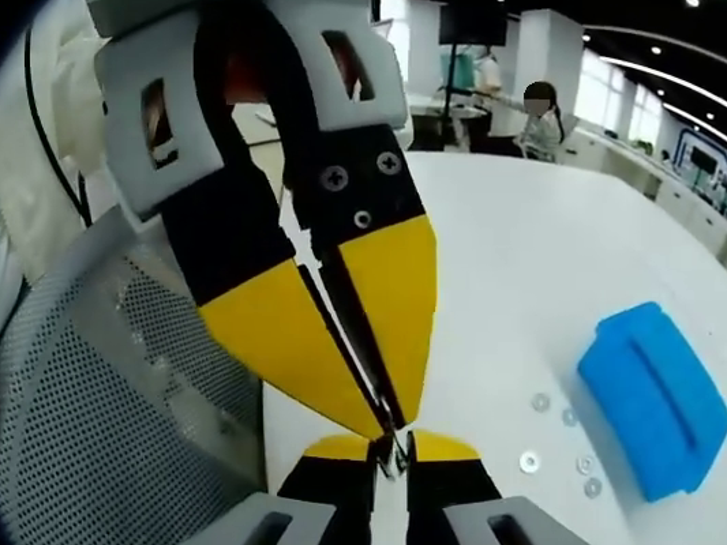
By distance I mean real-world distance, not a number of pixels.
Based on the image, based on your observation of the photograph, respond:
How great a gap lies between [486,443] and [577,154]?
341.2 cm

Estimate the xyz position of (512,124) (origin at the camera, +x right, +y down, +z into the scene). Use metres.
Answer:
(2.143, -2.262, 3.480)

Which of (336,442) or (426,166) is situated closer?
(336,442)

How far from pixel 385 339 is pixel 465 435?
0.152 metres

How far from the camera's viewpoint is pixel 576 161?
236.2cm

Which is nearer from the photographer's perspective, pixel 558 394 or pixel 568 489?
pixel 568 489

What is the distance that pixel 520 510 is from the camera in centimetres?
4.0

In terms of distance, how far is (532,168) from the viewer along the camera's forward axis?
64.0cm

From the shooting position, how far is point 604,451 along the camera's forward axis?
0.127 metres

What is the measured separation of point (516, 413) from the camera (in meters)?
0.170

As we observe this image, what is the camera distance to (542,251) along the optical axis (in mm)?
330

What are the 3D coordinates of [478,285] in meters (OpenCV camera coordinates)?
(0.117, 0.013, 0.279)

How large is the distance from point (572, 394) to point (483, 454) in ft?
0.316

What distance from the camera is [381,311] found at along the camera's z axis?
0.060 meters

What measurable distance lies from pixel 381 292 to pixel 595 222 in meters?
0.567

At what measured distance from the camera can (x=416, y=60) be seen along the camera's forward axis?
3.313 m

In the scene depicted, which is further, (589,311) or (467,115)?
(467,115)
